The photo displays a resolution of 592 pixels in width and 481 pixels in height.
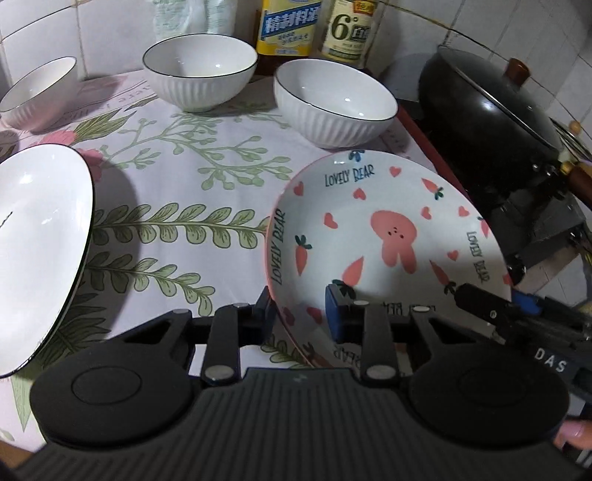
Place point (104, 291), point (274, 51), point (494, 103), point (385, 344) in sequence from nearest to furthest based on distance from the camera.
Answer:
point (385, 344) → point (104, 291) → point (494, 103) → point (274, 51)

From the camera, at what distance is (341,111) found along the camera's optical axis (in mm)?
283

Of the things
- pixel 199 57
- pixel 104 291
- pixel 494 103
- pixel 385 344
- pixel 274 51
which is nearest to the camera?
pixel 385 344

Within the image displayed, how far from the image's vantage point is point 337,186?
0.713ft

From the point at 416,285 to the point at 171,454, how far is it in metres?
0.192

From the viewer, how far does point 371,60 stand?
0.398 meters

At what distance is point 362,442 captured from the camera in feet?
0.130

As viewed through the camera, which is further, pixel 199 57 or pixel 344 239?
pixel 199 57

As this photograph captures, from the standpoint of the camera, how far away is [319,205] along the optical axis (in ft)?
0.680

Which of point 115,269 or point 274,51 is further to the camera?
point 274,51

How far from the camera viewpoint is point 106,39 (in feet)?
0.785

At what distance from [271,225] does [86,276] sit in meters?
0.142

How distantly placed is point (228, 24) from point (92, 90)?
0.217m

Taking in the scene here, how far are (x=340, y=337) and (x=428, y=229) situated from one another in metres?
0.156

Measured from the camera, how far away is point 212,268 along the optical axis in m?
0.183

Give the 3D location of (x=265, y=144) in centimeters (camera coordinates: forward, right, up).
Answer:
(26.0, -3.3, 8.7)

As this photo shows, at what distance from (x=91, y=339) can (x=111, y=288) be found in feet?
0.131

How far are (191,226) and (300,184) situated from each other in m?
0.086

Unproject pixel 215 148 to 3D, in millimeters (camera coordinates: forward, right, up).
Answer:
(245, -79, 80)

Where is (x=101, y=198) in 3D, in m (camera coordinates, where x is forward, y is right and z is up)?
(0.190, -0.169, 0.030)

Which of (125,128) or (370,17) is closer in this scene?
(125,128)

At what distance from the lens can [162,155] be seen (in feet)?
0.748

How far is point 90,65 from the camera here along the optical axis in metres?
0.259
